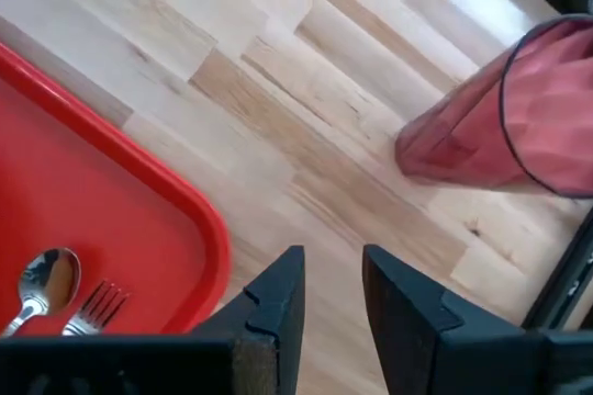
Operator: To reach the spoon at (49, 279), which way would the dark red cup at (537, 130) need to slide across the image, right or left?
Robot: Left.
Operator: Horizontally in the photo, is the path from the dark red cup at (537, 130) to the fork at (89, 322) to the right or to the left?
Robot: Left.
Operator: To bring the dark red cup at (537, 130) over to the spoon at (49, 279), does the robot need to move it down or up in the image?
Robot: Down.
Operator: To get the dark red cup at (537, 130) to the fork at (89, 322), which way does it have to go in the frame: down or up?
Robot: Down.
